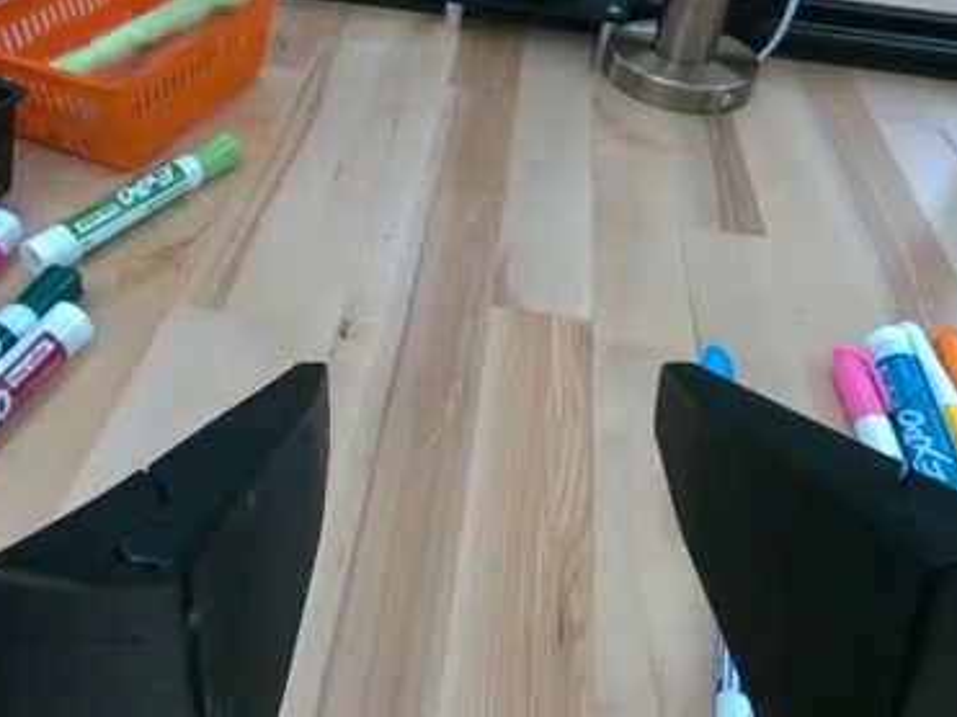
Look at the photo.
Q: Is this statement false or true: the blue marker seen at (917, 416) is not to the left of the light green marker seen at (86, 230)? Format: JSON
A: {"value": "true"}
Q: Would light from a torch held at the blue marker seen at (917, 416) have to travel right or left across the picture to reach the light green marker seen at (86, 230)? Format: JSON
A: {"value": "left"}
Q: If the items were listed from top to bottom as they appear in the image, would the blue marker seen at (917, 416) come before the light green marker seen at (86, 230)? Format: JSON
A: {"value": "no"}
